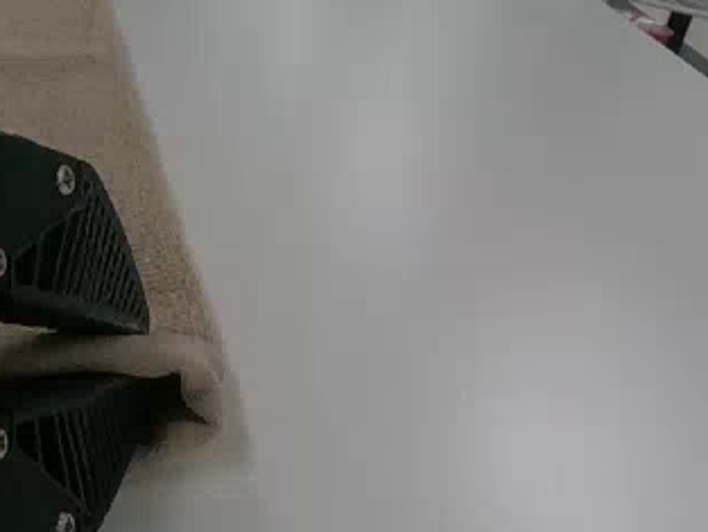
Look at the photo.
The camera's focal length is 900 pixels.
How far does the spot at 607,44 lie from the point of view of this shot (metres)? It's about 0.610 metres away.
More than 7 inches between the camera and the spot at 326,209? yes
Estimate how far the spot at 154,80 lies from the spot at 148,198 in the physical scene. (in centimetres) It's about 11.2 centimetres.
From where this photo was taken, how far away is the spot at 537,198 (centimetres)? I'd say 36.7 centimetres.
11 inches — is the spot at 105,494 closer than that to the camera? yes
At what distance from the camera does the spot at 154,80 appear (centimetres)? Roughly 38.5 centimetres.
